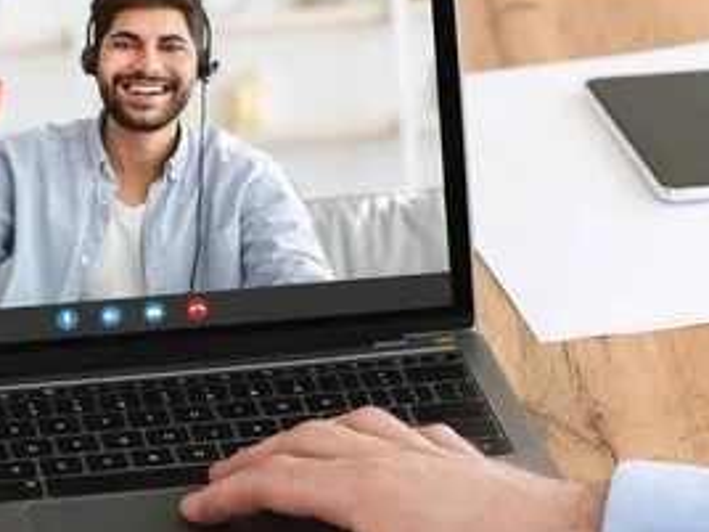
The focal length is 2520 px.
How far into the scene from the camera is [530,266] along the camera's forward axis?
1600mm

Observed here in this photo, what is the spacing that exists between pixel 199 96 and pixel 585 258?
0.33 metres

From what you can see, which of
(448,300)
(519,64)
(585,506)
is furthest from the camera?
(519,64)

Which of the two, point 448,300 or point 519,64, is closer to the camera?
point 448,300

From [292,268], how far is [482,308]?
6.6 inches

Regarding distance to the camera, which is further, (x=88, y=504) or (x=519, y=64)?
(x=519, y=64)

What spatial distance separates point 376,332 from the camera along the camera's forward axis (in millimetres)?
1450

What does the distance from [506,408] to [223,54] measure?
252 millimetres

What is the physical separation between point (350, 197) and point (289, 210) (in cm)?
4

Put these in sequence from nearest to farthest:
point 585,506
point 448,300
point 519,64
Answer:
point 585,506, point 448,300, point 519,64

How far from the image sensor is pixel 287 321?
1436mm

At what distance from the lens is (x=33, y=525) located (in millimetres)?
1281

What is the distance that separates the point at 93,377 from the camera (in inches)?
55.6

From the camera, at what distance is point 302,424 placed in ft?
4.35

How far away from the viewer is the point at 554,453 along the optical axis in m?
1.38

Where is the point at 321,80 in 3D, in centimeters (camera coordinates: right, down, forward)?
(-2, -10, 142)

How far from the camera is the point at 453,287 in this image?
1456 millimetres

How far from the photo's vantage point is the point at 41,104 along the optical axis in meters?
1.38

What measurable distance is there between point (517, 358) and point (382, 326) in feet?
0.30

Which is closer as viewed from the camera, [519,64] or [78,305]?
[78,305]

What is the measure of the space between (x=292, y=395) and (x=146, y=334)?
0.09m

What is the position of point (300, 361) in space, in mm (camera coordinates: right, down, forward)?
(-31, 54, 1432)

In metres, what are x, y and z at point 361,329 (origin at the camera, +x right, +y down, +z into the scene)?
(0.00, 0.04, 1.45)
